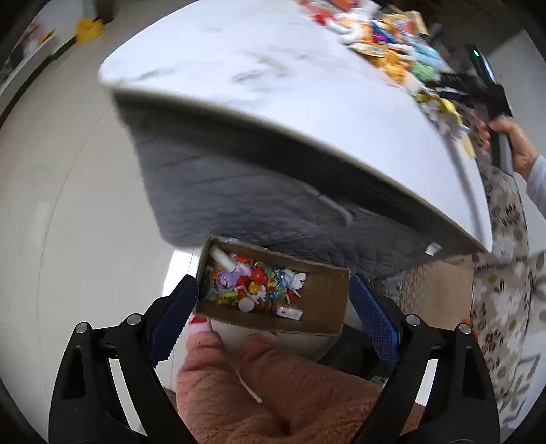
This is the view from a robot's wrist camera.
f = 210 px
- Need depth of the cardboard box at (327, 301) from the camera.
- 0.608 metres.
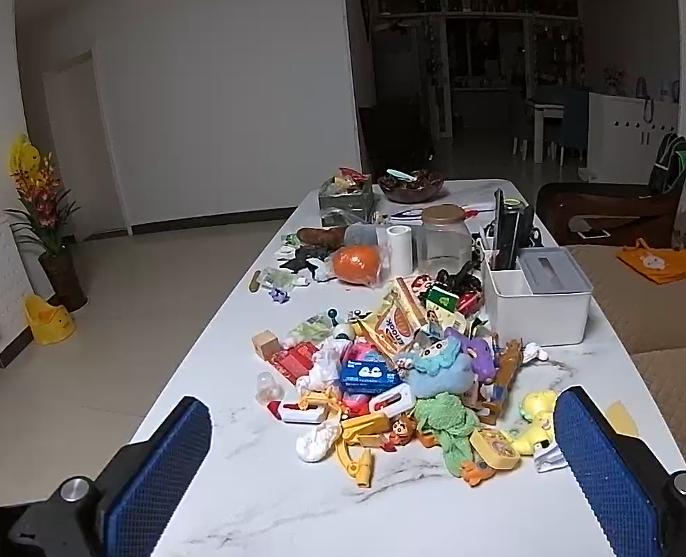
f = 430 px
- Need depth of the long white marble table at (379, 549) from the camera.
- 0.399 metres.
